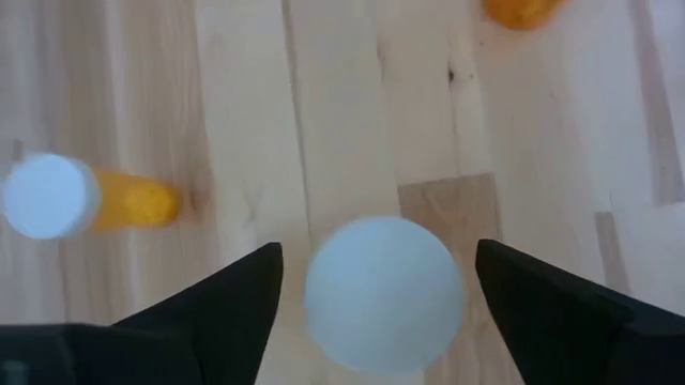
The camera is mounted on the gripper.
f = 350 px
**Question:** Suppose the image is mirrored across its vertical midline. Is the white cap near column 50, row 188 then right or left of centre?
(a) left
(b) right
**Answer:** b

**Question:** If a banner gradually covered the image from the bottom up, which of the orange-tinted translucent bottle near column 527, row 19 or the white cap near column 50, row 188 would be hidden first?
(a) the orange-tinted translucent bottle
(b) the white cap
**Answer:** b

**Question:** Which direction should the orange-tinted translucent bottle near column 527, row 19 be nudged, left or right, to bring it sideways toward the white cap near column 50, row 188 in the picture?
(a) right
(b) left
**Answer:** b

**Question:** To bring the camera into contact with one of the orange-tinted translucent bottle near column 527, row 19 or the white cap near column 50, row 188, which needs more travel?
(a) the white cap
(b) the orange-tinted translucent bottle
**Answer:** b

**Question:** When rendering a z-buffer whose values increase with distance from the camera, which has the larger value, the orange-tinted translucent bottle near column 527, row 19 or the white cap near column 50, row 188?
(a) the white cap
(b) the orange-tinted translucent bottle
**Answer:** b

